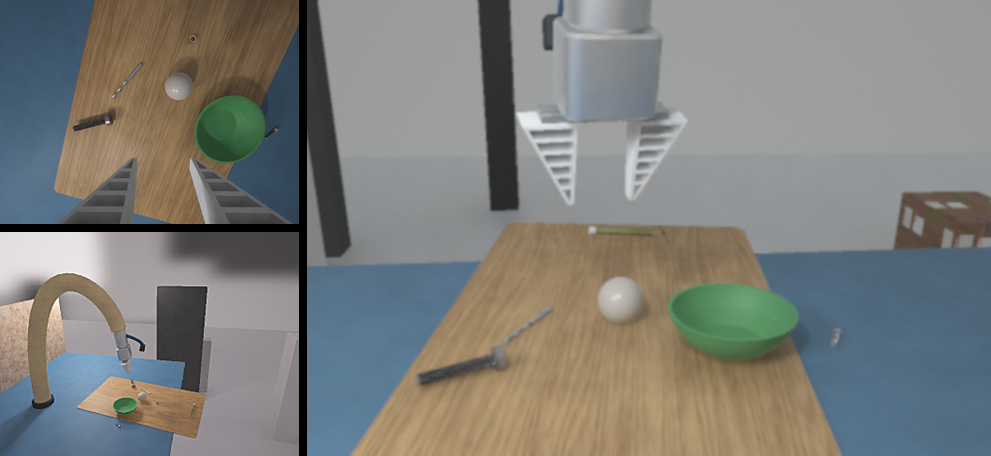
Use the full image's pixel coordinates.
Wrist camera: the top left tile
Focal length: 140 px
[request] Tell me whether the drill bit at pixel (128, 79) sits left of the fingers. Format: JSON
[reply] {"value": true}
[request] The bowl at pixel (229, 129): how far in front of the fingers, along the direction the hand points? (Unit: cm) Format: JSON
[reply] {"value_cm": 12.2}
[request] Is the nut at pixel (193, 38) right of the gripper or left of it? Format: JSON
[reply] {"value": "right"}
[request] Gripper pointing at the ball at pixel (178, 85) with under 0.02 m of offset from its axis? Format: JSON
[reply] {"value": false}
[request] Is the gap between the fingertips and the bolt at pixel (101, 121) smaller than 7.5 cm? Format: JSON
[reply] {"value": false}
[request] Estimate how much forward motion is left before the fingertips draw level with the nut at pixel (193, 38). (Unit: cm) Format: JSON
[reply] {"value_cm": 15.0}
